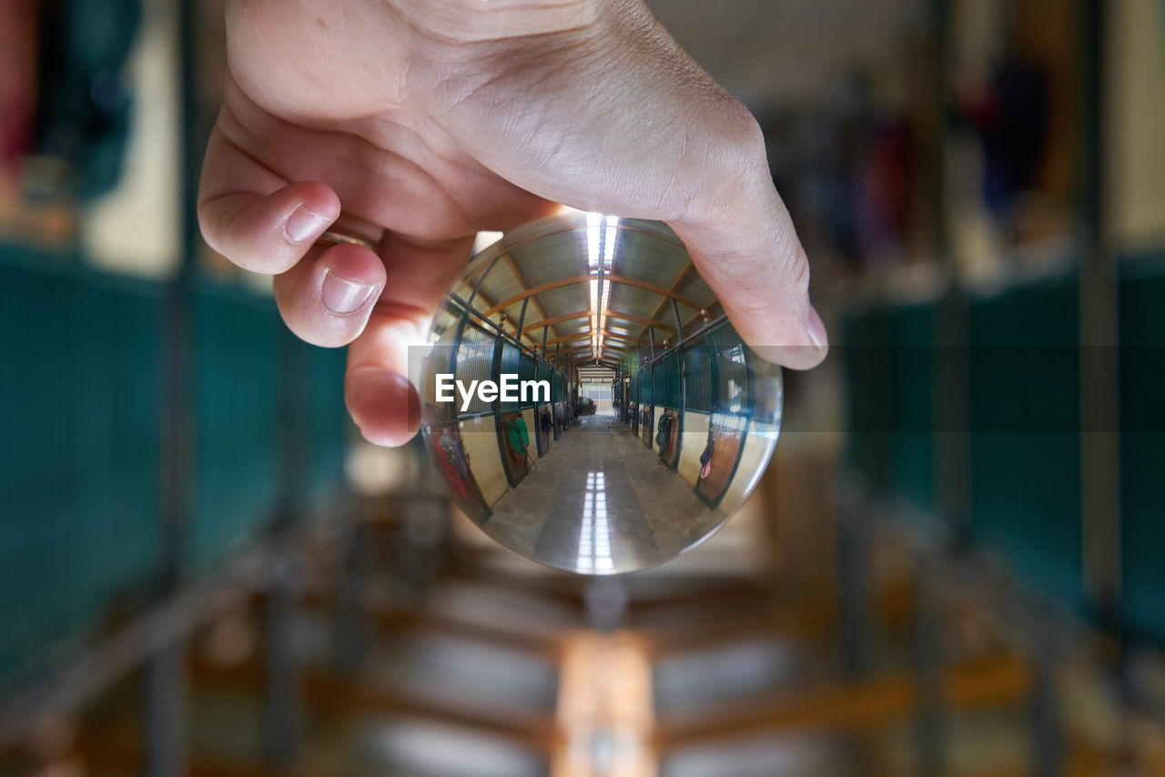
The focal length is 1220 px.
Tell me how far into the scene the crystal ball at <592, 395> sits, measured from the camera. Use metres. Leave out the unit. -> 0.270
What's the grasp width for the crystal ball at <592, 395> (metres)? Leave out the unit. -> 0.080
